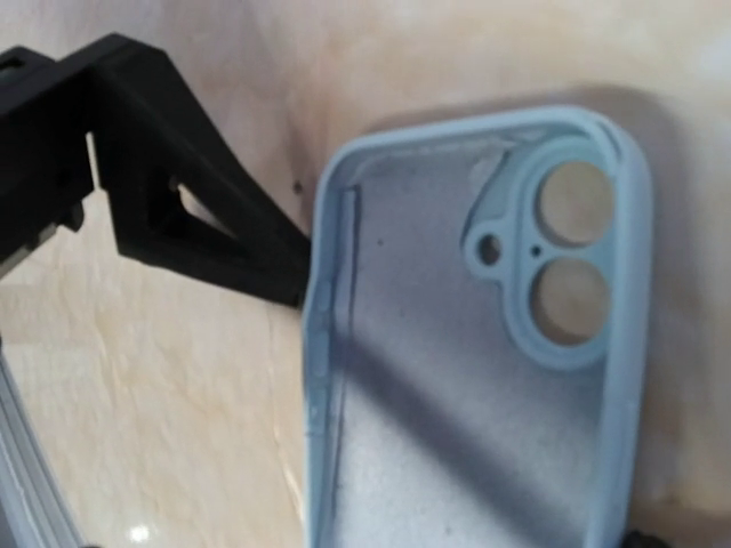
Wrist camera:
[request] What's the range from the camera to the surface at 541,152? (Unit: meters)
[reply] Measured from the camera, the surface at 541,152 is 0.106 m away.
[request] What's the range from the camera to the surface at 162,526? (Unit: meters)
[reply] Measured from the camera, the surface at 162,526 is 0.224 m away.
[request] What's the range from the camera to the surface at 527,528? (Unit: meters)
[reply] Measured from the camera, the surface at 527,528 is 0.105 m away.
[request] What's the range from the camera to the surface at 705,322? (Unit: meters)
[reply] Measured from the camera, the surface at 705,322 is 0.088 m away.
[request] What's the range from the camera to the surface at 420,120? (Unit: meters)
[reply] Measured from the camera, the surface at 420,120 is 0.130 m away.
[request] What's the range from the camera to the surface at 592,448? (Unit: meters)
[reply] Measured from the camera, the surface at 592,448 is 0.097 m away.
